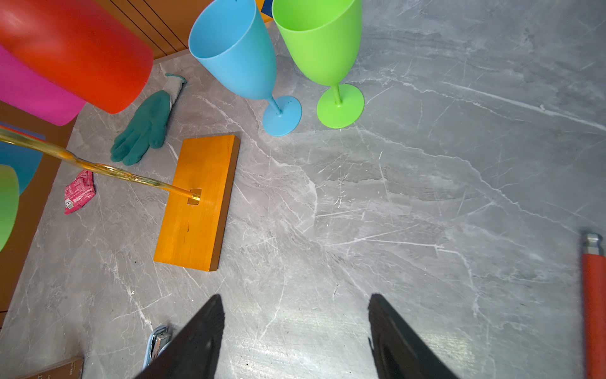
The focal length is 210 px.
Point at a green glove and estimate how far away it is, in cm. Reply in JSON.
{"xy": [144, 128], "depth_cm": 47.2}
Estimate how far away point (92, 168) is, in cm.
25.1
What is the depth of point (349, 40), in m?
0.202
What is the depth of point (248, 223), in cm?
33.9
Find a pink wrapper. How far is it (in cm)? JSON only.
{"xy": [78, 192], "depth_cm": 49.8}
